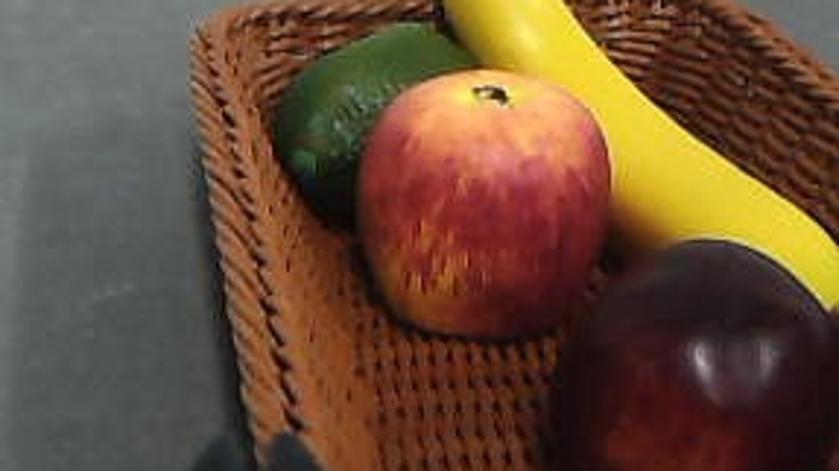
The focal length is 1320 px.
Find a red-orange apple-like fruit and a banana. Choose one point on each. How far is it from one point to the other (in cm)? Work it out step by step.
Red-orange apple-like fruit: at (483, 171), depth ≈ 34.1 cm
Banana: at (679, 191), depth ≈ 37.0 cm
Gap in the image plane ≈ 6.0 cm
Depth gap = 37.0 - 34.1 = 2.9 cm
Straight-line distance = √(gap in the image plane² + depth gap²) = √(6.0² + 2.9²) = 6.7 cm
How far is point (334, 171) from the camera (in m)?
0.405
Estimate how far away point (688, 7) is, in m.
0.472
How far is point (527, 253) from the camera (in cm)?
34.5
